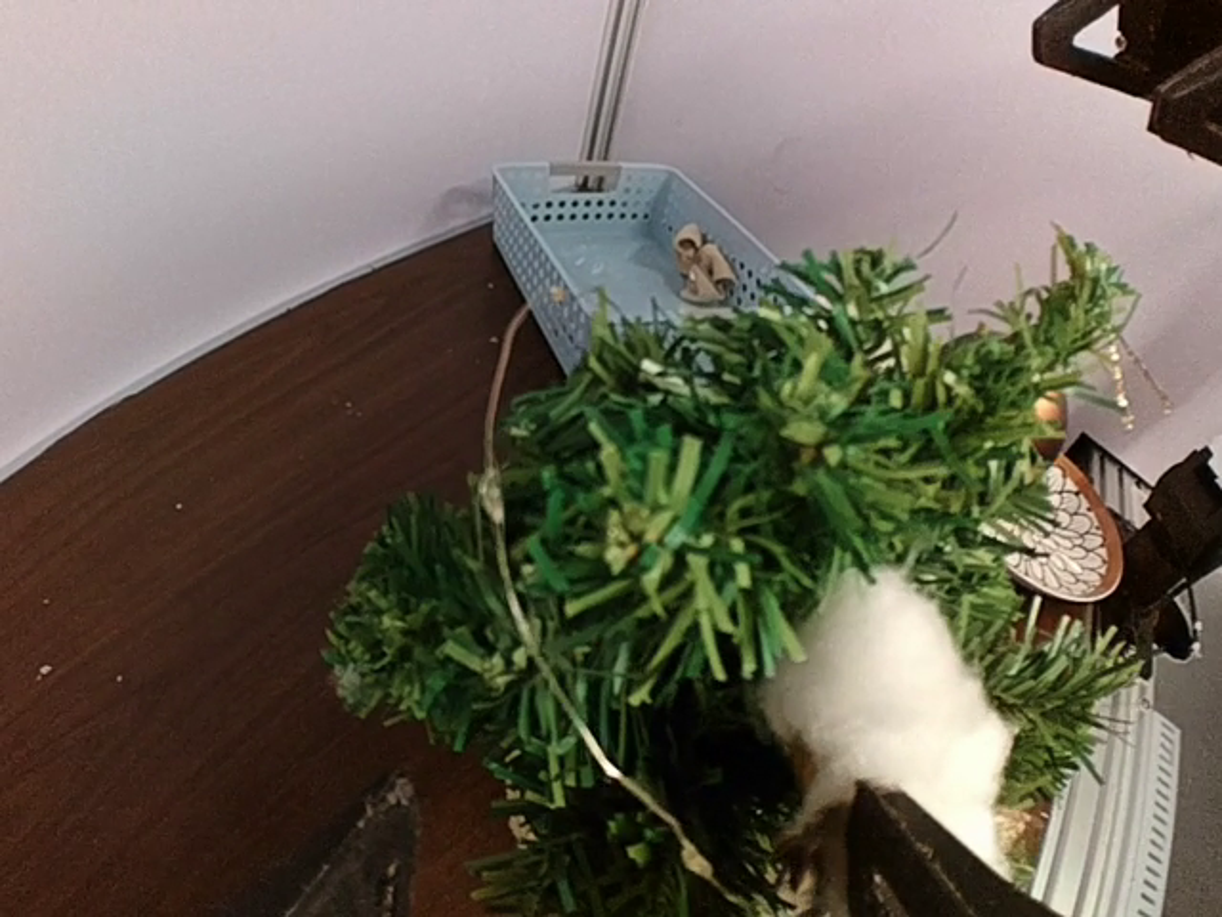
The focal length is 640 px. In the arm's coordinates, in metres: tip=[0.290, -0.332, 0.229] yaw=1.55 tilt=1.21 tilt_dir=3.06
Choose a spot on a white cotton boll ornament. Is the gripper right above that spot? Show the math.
White cotton boll ornament: at (884, 705)
Going straight down, the gripper lands at: (632, 814)
Gap right in the image: about 0.033 m
Gap up in the image: about 0.009 m
Image right, in the arm's axes = (cos(yaw), sin(yaw)) = (cos(1.55), sin(1.55)) = (0.021, 1.000)
Image up, in the arm's axes = (-sin(yaw), cos(yaw)) = (-1.000, 0.021)
Move = gap right * image right + gap up * image up = 0.033 * (0.021, 1.000) + 0.009 * (-1.000, 0.021) = (-0.008, 0.033) m
Target = tip + move = (0.290, -0.332) + (-0.008, 0.033) = (0.282, -0.299) m
Length of the move = sqrt((-0.008)^2 + 0.033^2) = 0.034 m
Lined up (within 0.02 m)? 0.034 >= 0.02, so no
